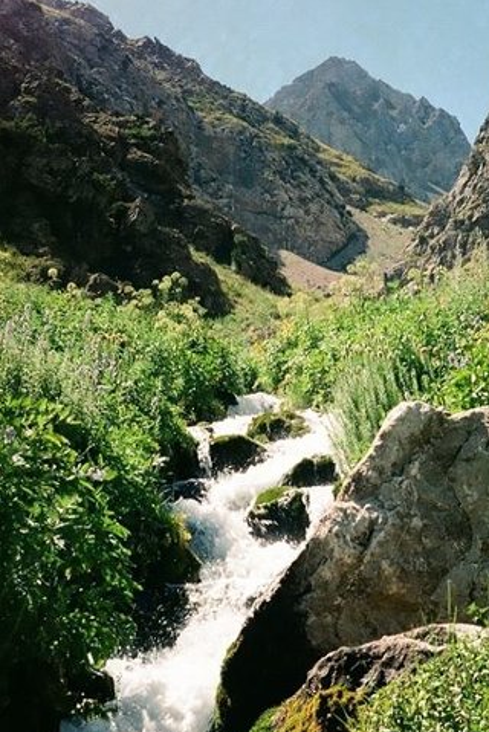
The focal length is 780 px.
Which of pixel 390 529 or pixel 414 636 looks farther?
pixel 390 529

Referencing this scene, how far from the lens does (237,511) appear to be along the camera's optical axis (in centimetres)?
1280

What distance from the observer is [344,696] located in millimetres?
5796

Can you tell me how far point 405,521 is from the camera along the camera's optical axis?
24.0ft

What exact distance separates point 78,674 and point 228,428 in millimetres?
9975

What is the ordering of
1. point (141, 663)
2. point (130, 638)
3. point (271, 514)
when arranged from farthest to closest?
point (271, 514), point (141, 663), point (130, 638)

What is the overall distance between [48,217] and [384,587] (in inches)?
1633

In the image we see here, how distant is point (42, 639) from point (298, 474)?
7.72 metres

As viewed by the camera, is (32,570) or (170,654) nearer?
(32,570)

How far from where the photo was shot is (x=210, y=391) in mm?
20036

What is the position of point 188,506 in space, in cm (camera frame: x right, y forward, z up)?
(-89, 1269, -228)

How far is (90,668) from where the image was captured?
23.5 ft

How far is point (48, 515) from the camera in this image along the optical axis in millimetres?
5874

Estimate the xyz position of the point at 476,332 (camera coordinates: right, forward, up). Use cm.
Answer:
(361, 1198, 52)

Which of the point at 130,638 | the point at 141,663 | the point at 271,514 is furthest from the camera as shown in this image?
the point at 271,514

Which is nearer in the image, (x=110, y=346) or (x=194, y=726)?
(x=194, y=726)

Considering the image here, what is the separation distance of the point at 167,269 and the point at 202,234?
44.9 feet

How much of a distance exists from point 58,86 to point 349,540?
170 ft

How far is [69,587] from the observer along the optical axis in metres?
6.12

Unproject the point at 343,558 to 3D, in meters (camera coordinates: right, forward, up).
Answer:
(0.93, 7.30, -1.82)

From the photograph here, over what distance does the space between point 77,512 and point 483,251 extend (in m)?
13.1

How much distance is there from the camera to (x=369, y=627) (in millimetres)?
7099

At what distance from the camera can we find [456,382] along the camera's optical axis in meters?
9.34
